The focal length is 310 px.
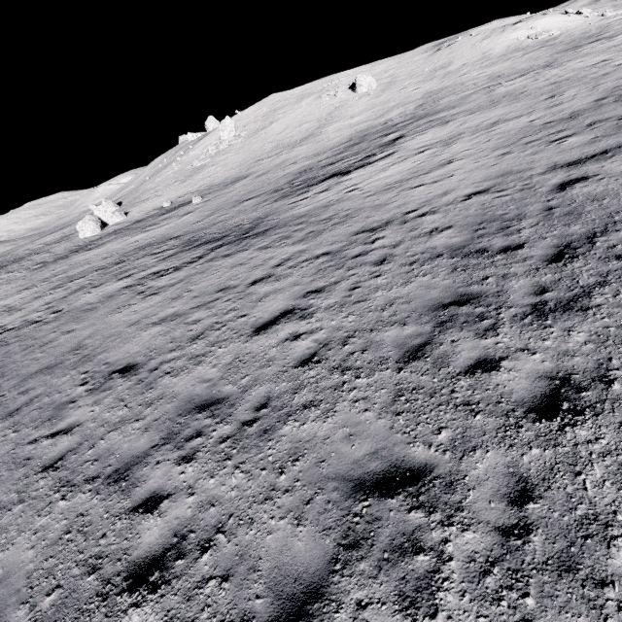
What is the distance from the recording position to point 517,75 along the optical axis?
96.2ft

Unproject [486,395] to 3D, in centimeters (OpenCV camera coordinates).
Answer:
(260, 125, 461)

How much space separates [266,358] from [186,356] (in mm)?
2683

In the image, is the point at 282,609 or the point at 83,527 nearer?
the point at 282,609

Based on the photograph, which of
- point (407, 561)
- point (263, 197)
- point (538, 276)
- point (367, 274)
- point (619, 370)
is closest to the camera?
point (407, 561)

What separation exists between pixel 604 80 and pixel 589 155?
14.6 m

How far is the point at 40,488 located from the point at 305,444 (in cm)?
552

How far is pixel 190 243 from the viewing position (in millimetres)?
19219

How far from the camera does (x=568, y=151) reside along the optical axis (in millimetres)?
11609

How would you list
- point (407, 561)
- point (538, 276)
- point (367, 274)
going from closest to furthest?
1. point (407, 561)
2. point (538, 276)
3. point (367, 274)

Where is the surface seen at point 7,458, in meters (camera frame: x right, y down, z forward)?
(-7.14, 3.46, 7.31)

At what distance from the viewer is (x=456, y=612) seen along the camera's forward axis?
290cm

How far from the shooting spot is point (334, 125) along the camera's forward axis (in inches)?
1603

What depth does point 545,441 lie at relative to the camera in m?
3.84

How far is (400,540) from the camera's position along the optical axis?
11.5ft

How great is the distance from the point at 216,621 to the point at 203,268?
12663 millimetres

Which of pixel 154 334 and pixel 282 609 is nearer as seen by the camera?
pixel 282 609

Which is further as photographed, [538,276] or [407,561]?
[538,276]

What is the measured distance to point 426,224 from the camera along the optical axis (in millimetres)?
10359

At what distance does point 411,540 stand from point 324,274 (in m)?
7.36

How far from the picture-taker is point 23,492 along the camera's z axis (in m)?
6.16

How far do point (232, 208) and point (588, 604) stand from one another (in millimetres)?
25160

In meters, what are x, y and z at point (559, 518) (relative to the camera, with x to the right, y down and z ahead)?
(2.56, 2.14, 3.21)
